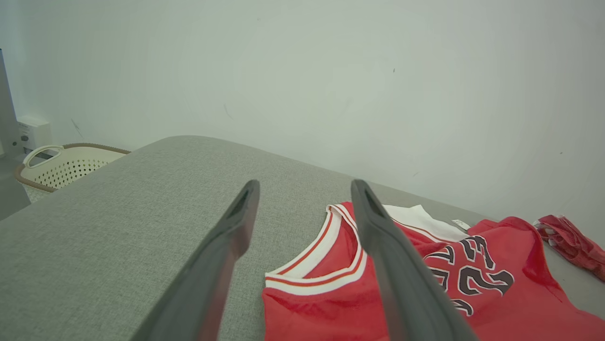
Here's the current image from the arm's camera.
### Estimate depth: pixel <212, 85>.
about 58.1 centimeters

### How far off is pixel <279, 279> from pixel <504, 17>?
about 71.1 centimeters

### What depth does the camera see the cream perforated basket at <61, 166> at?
about 60.6 centimeters

